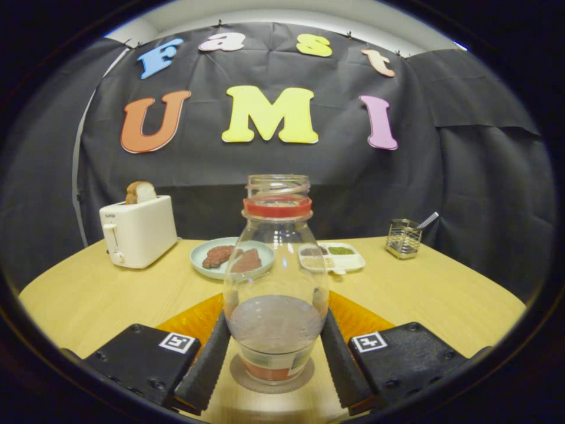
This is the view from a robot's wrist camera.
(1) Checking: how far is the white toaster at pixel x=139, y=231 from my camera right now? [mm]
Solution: 327 mm
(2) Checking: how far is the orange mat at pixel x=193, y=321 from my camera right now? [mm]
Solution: 82 mm
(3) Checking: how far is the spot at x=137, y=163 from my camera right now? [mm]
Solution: 540 mm
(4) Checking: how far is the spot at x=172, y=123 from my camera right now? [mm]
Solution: 543 mm
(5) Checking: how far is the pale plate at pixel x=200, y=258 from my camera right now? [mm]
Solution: 417 mm
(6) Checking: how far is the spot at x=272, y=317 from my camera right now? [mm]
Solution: 79 mm
